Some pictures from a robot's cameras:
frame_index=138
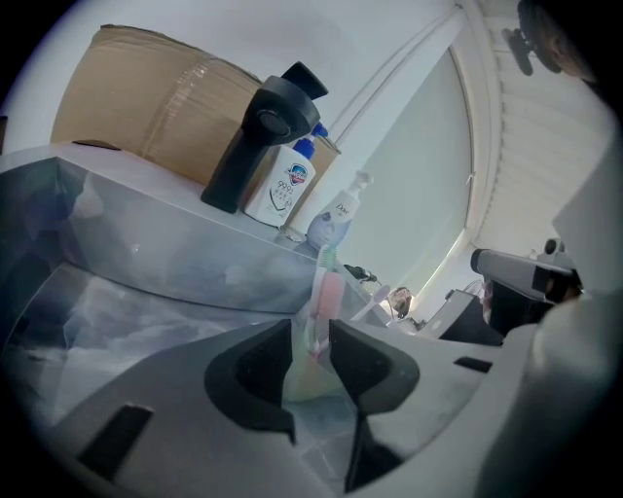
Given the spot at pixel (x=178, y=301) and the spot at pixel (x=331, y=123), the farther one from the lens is the spot at pixel (x=331, y=123).
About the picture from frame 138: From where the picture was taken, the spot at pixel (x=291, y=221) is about 32cm away.
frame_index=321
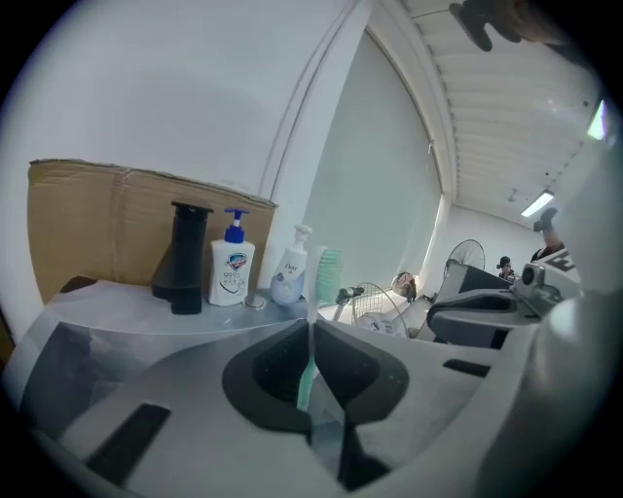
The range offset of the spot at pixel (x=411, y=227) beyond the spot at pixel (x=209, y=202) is 131cm.
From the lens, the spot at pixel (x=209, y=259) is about 21cm away.
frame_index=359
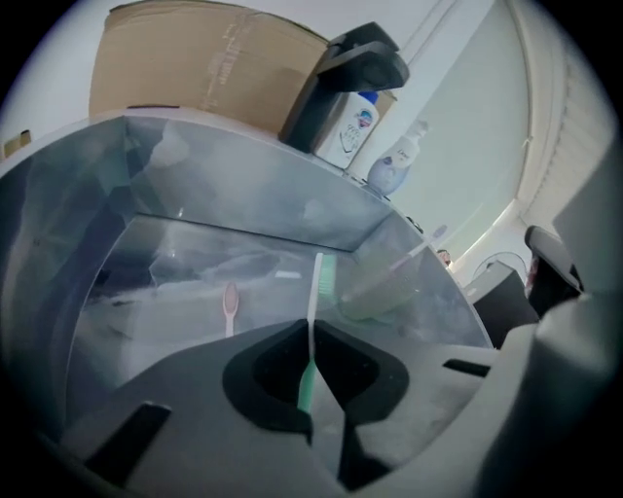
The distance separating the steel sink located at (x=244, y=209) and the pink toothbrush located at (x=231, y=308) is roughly 13cm.
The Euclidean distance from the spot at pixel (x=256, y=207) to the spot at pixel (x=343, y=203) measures 13cm.
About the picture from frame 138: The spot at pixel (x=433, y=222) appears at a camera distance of 119cm.
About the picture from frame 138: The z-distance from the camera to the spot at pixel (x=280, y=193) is 20cm.
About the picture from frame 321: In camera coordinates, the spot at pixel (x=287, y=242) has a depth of 38cm.
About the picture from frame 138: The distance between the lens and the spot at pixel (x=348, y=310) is 21cm.
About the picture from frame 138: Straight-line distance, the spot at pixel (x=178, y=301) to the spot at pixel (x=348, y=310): 25cm.
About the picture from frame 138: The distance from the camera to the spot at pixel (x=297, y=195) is 23cm.
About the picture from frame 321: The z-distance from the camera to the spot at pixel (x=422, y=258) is 241cm.
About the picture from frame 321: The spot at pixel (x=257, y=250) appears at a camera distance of 32cm.
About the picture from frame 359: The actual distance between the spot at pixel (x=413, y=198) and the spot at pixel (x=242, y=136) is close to 101cm.
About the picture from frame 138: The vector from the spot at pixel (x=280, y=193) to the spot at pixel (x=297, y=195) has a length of 3cm.
